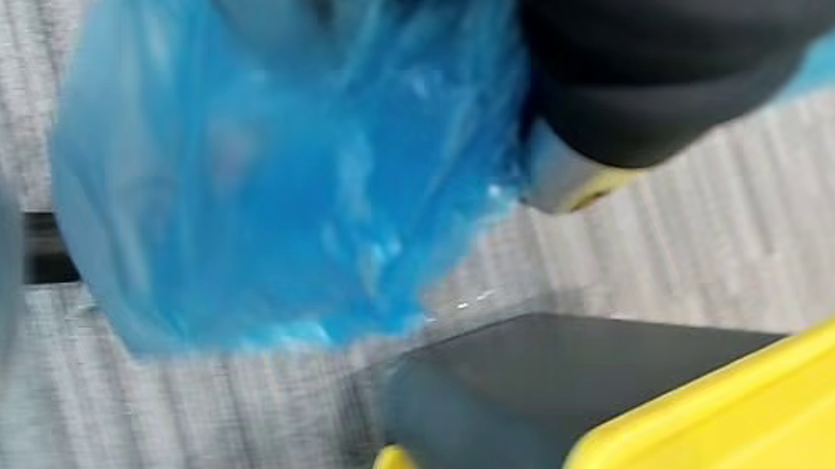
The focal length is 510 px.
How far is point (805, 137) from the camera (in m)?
1.00
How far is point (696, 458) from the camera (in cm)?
25.6
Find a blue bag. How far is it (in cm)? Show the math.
Position in the image: (285, 137)
Opposite edges: (54, 131), (522, 98)
Span in pixels = sqrt((522 - 54)**2 + (131 - 98)**2) = 469 px
Actual span ~ 7.8 cm
Distance from the camera = focal length * actual span / span in pixels = 510 * 7.8 / 469 = 8.5 cm
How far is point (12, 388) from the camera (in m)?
0.46
